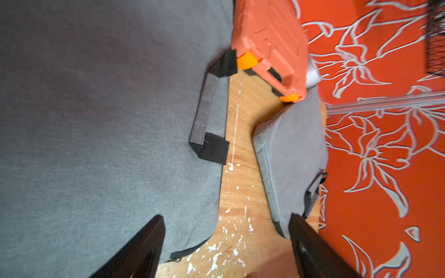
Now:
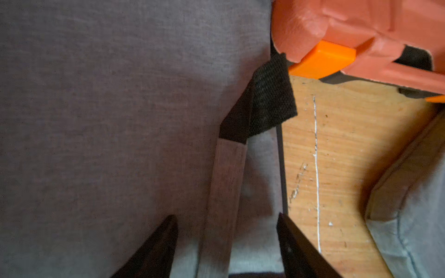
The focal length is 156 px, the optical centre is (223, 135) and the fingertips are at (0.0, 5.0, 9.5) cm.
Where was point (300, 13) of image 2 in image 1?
[242, 38]
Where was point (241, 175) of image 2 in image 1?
[214, 91]
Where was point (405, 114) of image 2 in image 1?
[272, 102]
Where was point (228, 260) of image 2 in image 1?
[205, 122]
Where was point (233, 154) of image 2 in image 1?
[213, 81]
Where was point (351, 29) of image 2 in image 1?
[257, 51]
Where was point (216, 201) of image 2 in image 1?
[204, 96]
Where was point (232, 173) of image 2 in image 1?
[212, 88]
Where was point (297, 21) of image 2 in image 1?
[240, 40]
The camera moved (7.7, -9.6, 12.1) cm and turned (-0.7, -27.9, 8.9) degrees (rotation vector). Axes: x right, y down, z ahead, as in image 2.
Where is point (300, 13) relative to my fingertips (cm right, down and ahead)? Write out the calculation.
Same point in image 1: (242, 38)
Lens distortion: small, but non-square pixels can throw off triangulation
Depth ≈ 9.4 cm
Right of the camera ≈ 4.7 cm
Down from the camera ≈ -7.0 cm
Offset = (right, down, depth) - fingertips = (4.7, -7.0, 9.4) - (0.0, 5.0, 9.5) = (4.7, -12.0, -0.1) cm
If I closed now, would that point be between the fingertips? no
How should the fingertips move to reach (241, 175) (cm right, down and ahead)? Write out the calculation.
Same point in image 1: (214, 91)
Lens distortion: small, but non-square pixels can throw off triangulation
Depth ≈ 9.4 cm
Right of the camera ≈ 1.1 cm
Down from the camera ≈ 2.2 cm
Offset = (right, down, depth) - fingertips = (1.1, 2.2, 9.4) - (0.0, 5.0, 9.5) = (1.1, -2.8, -0.1) cm
If I closed now, would that point be between the fingertips? no
